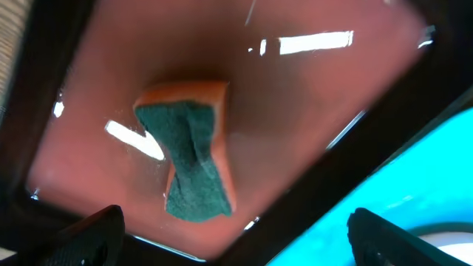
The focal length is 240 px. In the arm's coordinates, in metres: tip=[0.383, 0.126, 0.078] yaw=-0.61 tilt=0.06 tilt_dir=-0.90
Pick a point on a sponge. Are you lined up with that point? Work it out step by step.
Sponge: pixel (179, 108)
Where the gripper would land: (230, 129)
Offset right in the image ≈ -0.027 m
Offset up in the image ≈ 0.028 m
Image right, in the arm's axes = (cos(yaw), sin(yaw)) = (cos(-0.61), sin(-0.61)) = (0.820, -0.573)
Image up, in the arm's axes = (-sin(yaw), cos(yaw)) = (0.573, 0.820)
Move = offset right * image right + offset up * image up = -0.027 * (0.820, -0.573) + 0.028 * (0.573, 0.820) = (-0.006, 0.038) m
Target = tip + move = (0.383, 0.126) + (-0.006, 0.038) = (0.377, 0.164) m
Distance to move = sqrt((-0.006)^2 + 0.038^2) = 0.038 m
Lined up (within 0.02 m)? 0.038 >= 0.02, so no
